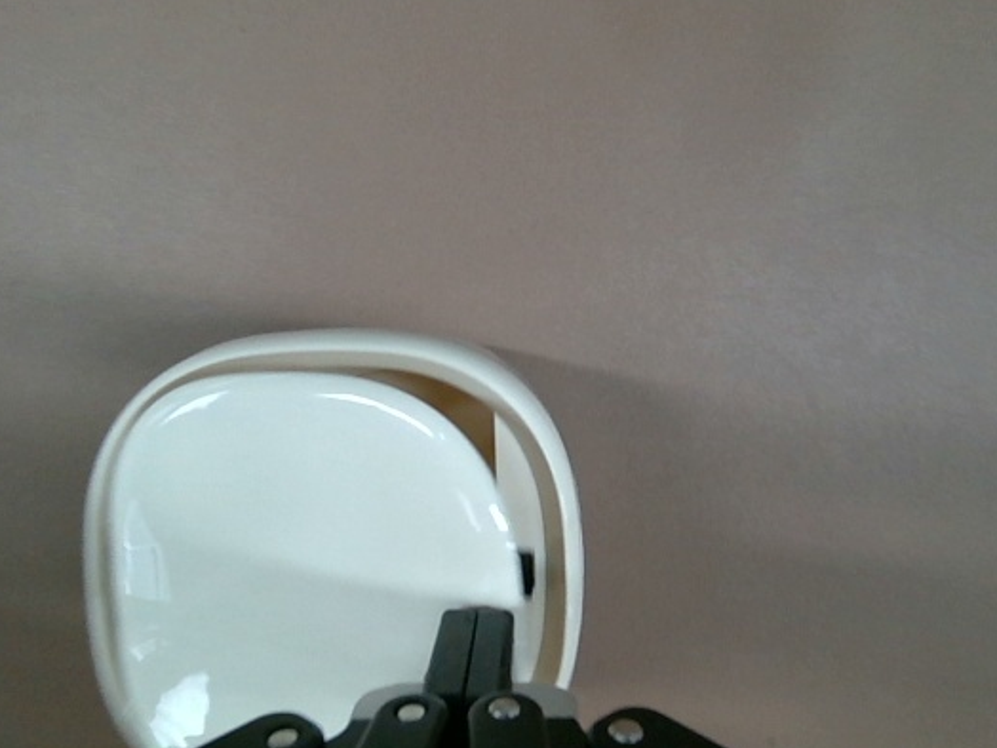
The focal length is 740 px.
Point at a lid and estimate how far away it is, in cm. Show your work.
Pixel: (307, 492)
Opposite edges: (86, 568), (573, 493)
Span in pixels = √((573 − 86)² + (568 − 493)²) = 493 px
Real span ≈ 12.7 cm
Depth = focal length × real span ÷ span in pixels = 740 × 12.7 ÷ 493 = 19.1 cm
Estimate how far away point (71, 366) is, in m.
0.316
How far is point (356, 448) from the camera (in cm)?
17.7
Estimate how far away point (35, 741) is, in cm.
33.2
